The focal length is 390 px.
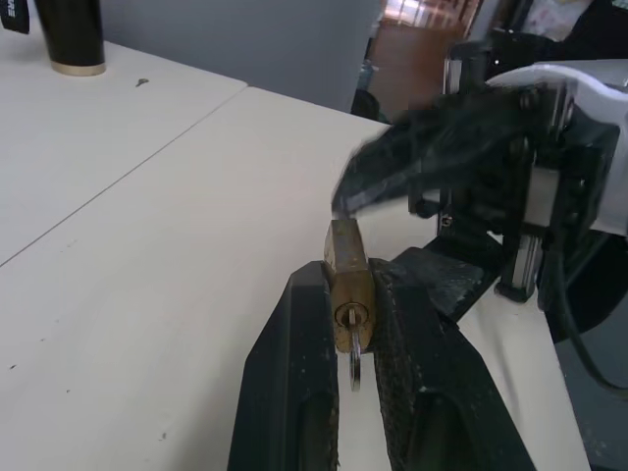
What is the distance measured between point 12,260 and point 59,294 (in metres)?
0.05

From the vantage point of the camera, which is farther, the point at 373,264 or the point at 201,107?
the point at 201,107

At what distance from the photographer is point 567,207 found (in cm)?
12.4

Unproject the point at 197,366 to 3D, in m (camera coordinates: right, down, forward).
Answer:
(-0.069, 0.077, 0.230)

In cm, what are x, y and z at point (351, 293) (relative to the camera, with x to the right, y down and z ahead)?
(0.9, 1.3, 8.9)

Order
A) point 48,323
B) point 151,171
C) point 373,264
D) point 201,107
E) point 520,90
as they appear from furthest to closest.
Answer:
point 201,107 → point 151,171 → point 48,323 → point 520,90 → point 373,264

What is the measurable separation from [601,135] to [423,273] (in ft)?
0.23

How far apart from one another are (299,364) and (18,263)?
28.7cm

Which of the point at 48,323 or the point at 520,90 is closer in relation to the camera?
the point at 520,90

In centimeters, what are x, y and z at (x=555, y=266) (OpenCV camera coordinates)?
(8.5, 1.0, 13.3)

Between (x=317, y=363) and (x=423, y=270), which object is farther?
(x=423, y=270)

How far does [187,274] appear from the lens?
28.4 cm

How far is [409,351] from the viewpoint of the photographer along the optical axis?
6.5 cm

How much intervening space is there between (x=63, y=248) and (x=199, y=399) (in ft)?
0.53

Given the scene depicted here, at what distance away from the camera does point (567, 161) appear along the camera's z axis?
11.9 cm

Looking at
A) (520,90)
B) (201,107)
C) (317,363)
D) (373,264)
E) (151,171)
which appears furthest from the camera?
(201,107)

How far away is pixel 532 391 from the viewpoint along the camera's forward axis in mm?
257

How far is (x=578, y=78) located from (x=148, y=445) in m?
0.24

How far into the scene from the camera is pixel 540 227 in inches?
5.15

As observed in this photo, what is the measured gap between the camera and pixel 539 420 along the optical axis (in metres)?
0.24

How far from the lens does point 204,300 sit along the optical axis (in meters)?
0.27

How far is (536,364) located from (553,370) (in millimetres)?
12

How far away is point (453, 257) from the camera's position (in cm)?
14.7
